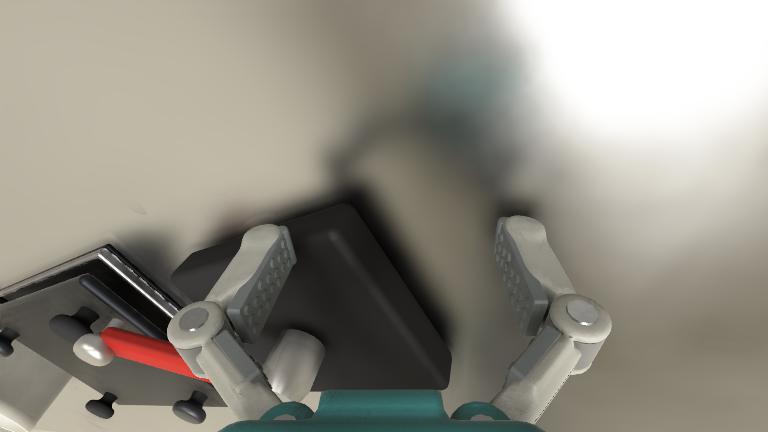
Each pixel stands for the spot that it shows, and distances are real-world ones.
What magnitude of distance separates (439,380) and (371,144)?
0.109 m

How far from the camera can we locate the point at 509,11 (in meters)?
0.084

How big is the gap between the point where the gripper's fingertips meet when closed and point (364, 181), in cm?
2.1

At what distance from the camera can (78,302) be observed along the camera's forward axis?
199 mm

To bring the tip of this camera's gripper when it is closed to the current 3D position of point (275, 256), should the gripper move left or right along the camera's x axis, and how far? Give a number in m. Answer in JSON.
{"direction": "left", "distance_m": 0.034}

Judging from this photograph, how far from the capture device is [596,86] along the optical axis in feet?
0.294

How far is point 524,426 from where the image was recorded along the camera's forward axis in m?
0.055

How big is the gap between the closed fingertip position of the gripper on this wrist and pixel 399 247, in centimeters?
2.3

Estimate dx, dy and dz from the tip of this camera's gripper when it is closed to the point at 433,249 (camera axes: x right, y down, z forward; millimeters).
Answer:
(18, 6, 18)

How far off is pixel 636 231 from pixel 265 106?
0.124 m

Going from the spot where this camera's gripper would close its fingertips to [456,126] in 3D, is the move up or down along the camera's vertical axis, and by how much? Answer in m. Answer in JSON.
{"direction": "up", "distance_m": 0.033}

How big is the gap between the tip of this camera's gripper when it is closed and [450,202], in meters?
0.024

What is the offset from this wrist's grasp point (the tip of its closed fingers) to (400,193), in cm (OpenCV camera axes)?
(0.4, -1.5, 0.5)

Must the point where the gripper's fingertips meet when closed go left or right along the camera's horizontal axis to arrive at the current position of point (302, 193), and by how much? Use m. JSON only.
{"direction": "left", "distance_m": 0.033}

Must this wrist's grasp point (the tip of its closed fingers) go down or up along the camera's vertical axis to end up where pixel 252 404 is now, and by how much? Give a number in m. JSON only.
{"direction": "down", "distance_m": 0.032}

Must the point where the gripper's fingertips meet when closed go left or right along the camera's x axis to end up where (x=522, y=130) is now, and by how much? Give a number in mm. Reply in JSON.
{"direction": "right", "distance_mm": 38}

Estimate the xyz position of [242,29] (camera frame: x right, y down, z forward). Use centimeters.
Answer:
(-4.1, -5.4, 10.3)

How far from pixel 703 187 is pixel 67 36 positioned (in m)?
0.201

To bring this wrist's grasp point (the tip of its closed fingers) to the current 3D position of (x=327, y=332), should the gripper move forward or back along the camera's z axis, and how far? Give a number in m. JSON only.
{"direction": "forward", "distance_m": 0.036}

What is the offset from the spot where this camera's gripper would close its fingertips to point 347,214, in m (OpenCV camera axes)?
(-0.014, -0.007, 0.007)
